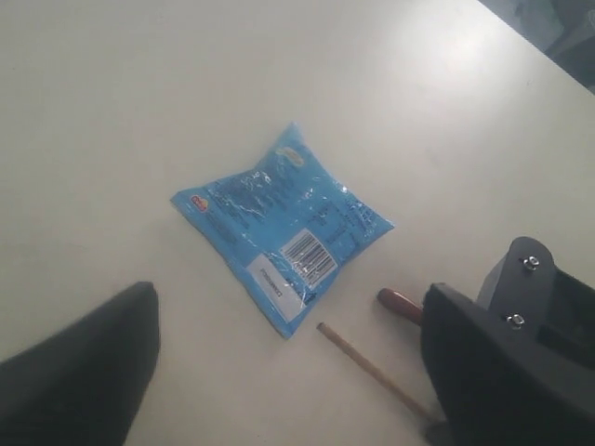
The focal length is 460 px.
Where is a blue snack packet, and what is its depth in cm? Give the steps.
Position in the image: (285, 225)
Endpoints: (230, 267), (327, 173)
Size in the image = √((327 − 230)² + (267 − 173)²) = 135 px
True size ≈ 10.3 cm
Distance = focal length × true size / size in the image = 460 × 10.3 / 135 = 35.1 cm
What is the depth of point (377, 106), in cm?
49.2
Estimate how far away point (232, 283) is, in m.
0.331
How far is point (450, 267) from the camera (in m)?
0.414
